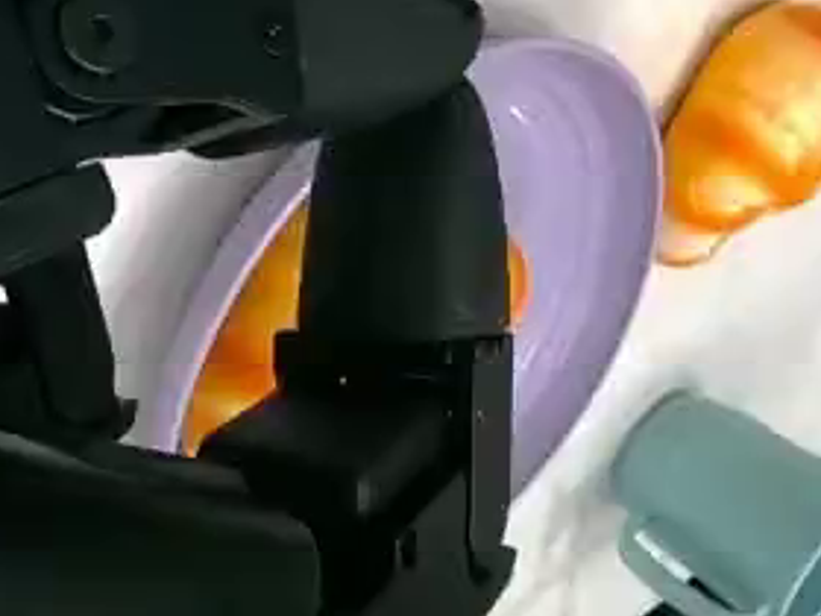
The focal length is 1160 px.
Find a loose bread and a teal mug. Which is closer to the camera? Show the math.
Loose bread: pixel (772, 154), depth ~ 39.3 cm
Teal mug: pixel (743, 517), depth ~ 47.1 cm
Compare the depths: 39.3 < 47.1
Answer: loose bread
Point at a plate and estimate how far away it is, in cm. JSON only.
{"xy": [584, 256], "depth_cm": 38.7}
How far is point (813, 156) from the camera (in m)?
0.402
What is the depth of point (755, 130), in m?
0.389
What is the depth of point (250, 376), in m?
0.291
